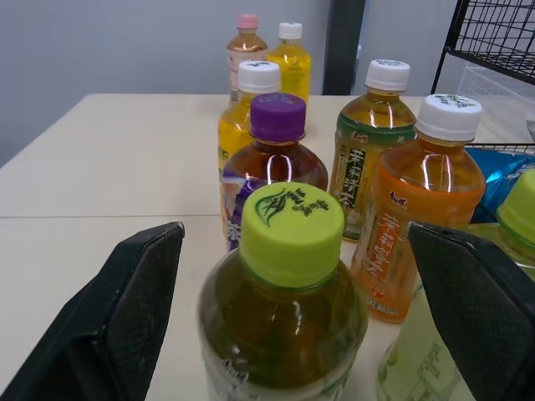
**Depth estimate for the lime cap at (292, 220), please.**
3.5 inches.

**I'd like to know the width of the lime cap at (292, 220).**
1.1 inches.

